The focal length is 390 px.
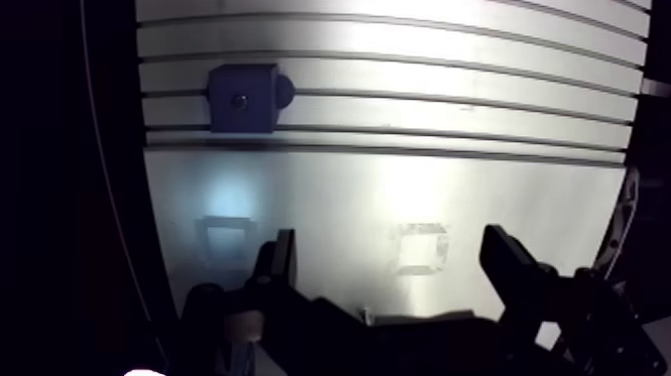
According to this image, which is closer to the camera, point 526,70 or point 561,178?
point 526,70

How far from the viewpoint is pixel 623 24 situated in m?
0.450

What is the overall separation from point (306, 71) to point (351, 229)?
0.784 ft

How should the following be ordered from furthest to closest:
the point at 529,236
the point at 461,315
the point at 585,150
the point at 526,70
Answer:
1. the point at 461,315
2. the point at 529,236
3. the point at 585,150
4. the point at 526,70

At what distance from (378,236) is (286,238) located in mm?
440

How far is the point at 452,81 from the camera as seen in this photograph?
19.49 inches

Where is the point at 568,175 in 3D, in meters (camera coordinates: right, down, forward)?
(0.380, -0.020, 0.547)

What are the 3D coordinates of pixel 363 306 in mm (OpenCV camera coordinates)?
(48, 204, 643)

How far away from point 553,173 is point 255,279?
0.567m

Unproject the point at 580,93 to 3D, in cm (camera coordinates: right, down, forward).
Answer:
(38.3, -14.7, 50.1)

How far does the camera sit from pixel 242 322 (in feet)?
0.396

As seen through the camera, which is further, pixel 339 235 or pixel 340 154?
pixel 339 235

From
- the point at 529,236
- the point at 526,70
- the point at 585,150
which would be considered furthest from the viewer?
the point at 529,236

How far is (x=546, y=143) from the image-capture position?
54.0cm

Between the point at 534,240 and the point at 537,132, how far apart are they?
0.194 metres

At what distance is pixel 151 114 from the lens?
50.0 cm

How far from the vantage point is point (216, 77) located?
0.416 m

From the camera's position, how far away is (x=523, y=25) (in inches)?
18.09

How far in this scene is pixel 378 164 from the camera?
533 millimetres

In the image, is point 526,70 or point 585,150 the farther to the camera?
point 585,150

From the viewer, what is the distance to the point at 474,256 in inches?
23.79

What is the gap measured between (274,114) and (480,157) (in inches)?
11.72

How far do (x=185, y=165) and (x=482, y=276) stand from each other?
1.682 feet
